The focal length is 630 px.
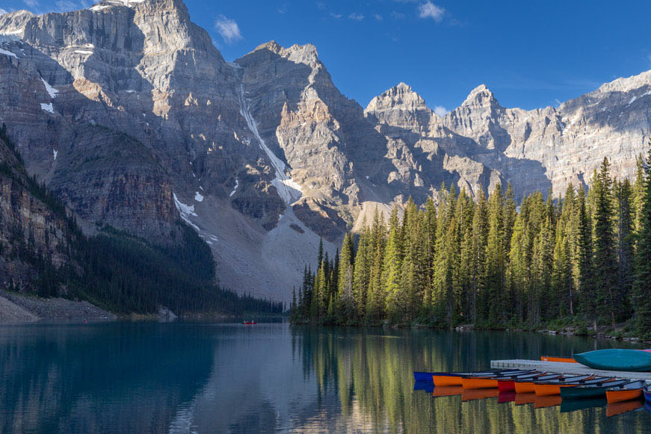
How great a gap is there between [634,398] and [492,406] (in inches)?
226

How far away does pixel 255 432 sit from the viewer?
66.8 feet

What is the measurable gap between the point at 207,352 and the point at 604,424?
4127 centimetres

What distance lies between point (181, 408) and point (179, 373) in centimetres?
1434

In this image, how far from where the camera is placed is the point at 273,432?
66.5ft

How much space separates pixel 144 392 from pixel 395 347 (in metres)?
31.7

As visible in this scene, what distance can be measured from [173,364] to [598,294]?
4960cm

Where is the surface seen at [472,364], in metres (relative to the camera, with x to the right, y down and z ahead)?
(9.54, 9.51, 39.35)

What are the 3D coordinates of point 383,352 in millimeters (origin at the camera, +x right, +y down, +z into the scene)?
(4974, 11539, 52641)

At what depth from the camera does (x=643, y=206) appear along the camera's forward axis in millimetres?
61718

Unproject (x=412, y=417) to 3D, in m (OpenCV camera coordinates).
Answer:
(3.13, 7.22, 21.95)

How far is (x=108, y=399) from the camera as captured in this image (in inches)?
1100

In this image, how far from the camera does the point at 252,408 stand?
25172mm

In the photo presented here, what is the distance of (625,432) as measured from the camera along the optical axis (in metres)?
18.6

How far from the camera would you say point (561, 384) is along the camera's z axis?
25.0m

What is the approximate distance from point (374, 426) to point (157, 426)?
7290 millimetres

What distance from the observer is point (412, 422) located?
69.2 feet

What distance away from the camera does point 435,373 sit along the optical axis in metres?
30.1
